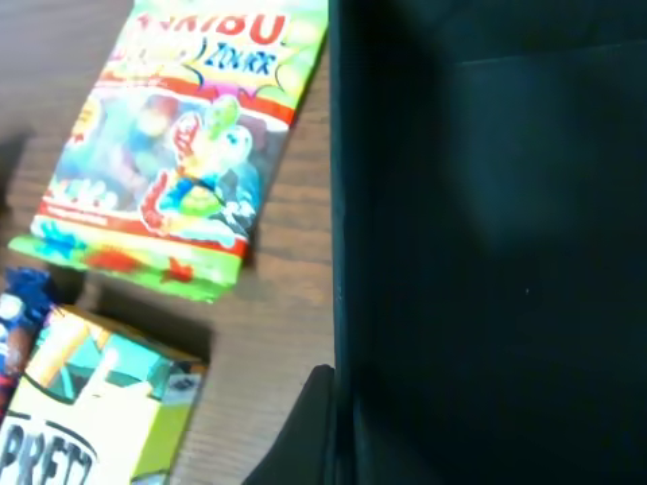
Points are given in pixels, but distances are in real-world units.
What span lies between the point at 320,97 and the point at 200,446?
171mm

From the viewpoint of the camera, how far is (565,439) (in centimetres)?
14.2

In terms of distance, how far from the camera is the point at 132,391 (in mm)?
180

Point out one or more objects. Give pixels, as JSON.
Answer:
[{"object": "wall", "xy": [343, 270]}]

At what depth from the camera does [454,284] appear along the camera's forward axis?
160 mm

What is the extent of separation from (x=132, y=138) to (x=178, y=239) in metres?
0.07

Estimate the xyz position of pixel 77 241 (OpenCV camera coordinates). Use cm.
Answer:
(-12.4, 0.0, 22.4)

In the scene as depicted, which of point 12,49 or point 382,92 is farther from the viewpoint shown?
point 12,49

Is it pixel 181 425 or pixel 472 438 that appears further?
pixel 181 425

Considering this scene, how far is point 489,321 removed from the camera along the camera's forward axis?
15.5 cm

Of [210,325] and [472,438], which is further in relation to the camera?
[210,325]

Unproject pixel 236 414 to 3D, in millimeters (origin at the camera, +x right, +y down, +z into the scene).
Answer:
(-37, 74, 190)

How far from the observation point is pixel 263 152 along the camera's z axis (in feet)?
0.68

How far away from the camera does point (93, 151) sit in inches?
9.22

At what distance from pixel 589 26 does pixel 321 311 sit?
149 millimetres

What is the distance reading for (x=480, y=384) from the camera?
0.497 feet

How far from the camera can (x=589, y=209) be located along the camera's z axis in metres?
0.15

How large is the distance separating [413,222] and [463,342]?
0.157 ft
